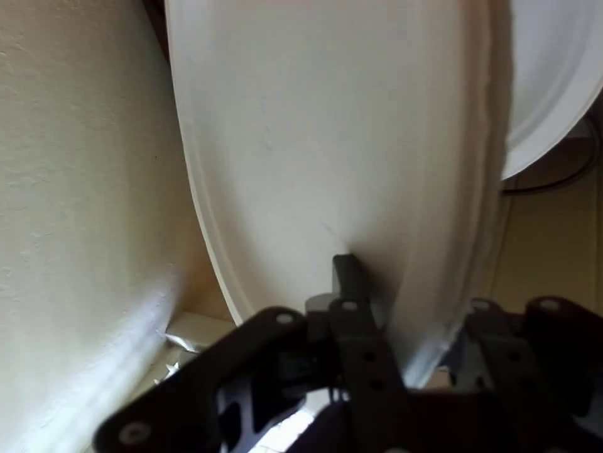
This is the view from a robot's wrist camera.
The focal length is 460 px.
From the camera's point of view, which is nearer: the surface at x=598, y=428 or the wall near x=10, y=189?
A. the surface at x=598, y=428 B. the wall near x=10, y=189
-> A
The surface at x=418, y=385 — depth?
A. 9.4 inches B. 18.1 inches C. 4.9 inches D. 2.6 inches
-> C
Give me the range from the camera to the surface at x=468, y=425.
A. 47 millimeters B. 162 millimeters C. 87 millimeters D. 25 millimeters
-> C
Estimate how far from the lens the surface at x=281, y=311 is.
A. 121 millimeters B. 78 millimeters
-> A
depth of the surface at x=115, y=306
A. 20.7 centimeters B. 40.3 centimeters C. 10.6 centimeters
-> B
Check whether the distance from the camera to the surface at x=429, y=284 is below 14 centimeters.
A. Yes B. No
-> A
